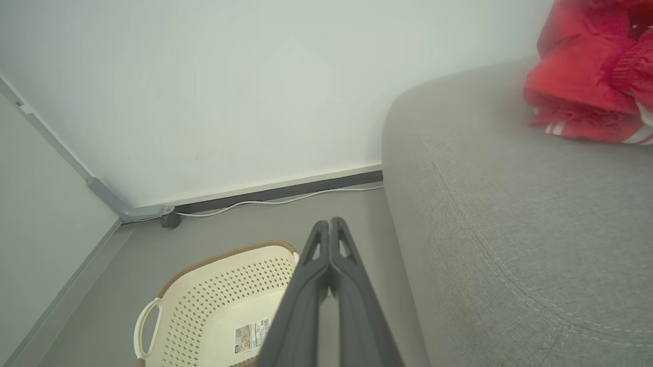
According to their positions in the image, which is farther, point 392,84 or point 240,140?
point 240,140

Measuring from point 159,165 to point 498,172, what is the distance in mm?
965

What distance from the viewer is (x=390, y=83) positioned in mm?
666

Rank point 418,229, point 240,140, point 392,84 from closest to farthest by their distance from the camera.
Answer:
1. point 418,229
2. point 392,84
3. point 240,140

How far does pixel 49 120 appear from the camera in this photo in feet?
2.383

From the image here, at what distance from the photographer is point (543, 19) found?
54.5 cm

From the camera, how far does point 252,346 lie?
53.4 cm

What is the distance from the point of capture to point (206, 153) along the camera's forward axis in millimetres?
819

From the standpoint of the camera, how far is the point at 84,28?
576 millimetres

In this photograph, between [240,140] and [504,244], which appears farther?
[240,140]

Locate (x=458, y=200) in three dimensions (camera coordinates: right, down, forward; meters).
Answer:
(0.144, -0.004, 0.268)

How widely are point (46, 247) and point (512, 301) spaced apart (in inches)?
42.90

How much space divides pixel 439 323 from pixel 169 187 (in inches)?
38.51

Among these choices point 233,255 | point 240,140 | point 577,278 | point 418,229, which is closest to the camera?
point 577,278

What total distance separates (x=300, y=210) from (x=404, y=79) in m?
0.505

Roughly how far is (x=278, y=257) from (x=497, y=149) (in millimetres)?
459

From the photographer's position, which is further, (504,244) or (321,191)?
(321,191)

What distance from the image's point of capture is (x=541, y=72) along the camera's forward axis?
23.9cm

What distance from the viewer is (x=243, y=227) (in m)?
0.860

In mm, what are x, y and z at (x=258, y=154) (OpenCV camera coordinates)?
(-219, -163, 824)

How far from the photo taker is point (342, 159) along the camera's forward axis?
0.834m

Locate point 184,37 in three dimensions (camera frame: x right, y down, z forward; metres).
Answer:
(-0.343, -0.409, 0.597)

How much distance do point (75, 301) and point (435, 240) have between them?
106.6 cm
